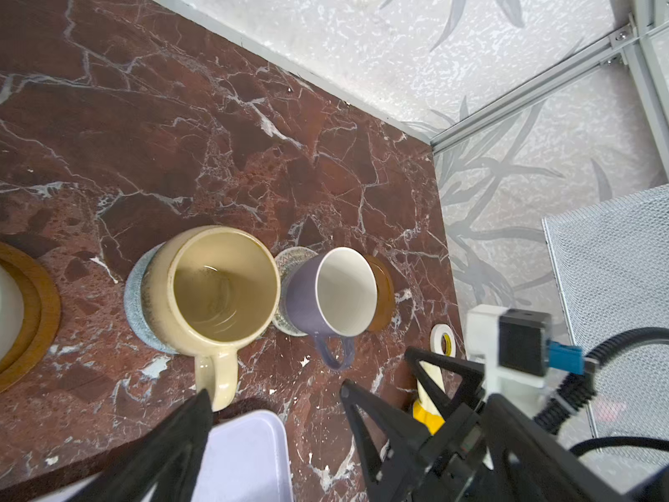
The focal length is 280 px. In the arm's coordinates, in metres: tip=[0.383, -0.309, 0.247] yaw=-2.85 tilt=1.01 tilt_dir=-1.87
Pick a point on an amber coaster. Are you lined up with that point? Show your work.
Amber coaster: at (39, 291)
Going straight down, the gripper lands at: (174, 373)
Error right in the image ≈ -0.100 m
Error up in the image ≈ 0.058 m
Image right, in the arm's axes = (cos(yaw), sin(yaw)) = (cos(-2.85), sin(-2.85)) = (-0.958, -0.287)
Image up, in the arm's axes = (-sin(yaw), cos(yaw)) = (0.287, -0.958)
Move = error right × image right + error up × image up = -0.100 × (-0.958, -0.287) + 0.058 × (0.287, -0.958) = (0.112, -0.027) m
New position = tip + move = (0.383, -0.309) + (0.112, -0.027) = (0.495, -0.336) m
Distance to move = √(0.112² + (-0.027)²) = 0.115 m
Lined up (within 0.02 m)? 0.115 ≥ 0.02, so no
